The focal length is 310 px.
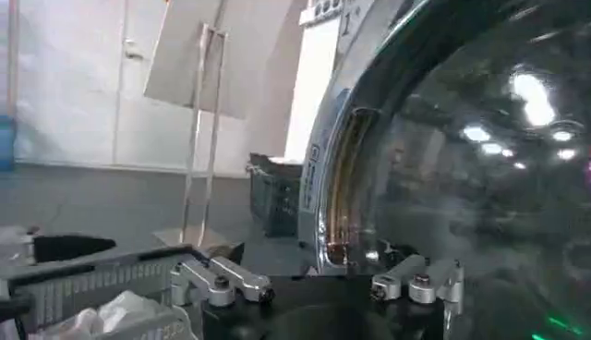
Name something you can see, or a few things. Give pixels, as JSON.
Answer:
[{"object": "grey basket", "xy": [102, 281]}, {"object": "dryer door", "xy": [480, 165]}]

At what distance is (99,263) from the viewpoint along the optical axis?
0.667 meters
